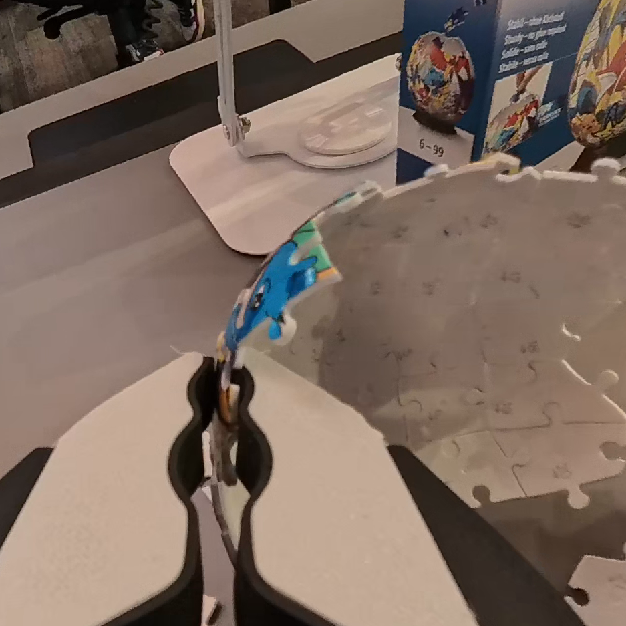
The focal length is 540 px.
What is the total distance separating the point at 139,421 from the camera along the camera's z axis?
9.4 centimetres

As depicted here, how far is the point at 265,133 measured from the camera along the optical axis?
16.47 inches

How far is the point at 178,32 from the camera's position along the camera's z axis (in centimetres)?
250.9

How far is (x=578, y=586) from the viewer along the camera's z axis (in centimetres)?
18.8

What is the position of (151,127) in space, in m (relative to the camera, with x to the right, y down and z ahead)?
(-0.143, -0.152, 0.468)

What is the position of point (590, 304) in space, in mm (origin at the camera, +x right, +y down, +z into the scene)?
(79, 0, 180)

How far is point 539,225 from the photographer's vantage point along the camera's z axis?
0.560 ft

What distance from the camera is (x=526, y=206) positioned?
0.167m

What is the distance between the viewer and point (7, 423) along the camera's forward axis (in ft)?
0.832

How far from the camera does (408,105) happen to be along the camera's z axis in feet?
0.934

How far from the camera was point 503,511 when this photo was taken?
0.210 metres

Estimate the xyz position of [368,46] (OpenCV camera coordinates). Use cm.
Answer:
(3.7, -21.9, 51.8)
